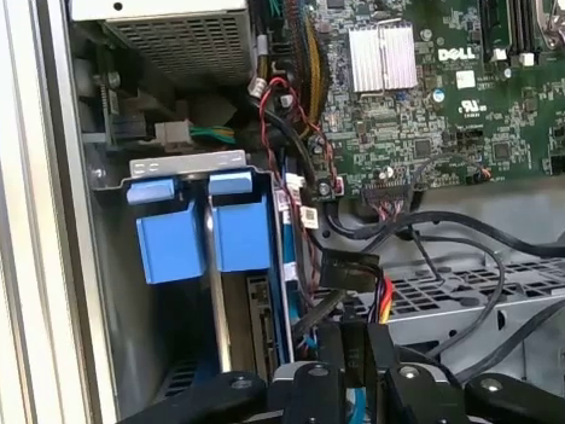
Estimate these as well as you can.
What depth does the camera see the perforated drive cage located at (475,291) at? ~28.4 cm
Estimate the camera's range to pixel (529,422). ~9.1 cm
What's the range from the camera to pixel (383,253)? ~34.3 cm
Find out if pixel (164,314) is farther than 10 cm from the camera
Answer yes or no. yes
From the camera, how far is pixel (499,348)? ~24.7 cm
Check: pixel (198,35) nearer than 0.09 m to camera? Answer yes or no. no
